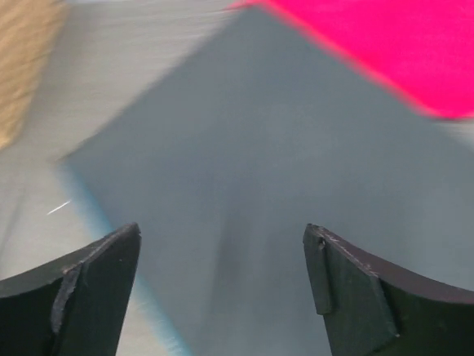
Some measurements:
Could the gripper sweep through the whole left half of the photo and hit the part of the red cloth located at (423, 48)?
no
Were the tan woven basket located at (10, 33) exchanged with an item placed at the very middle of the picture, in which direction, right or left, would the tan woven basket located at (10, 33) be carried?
right
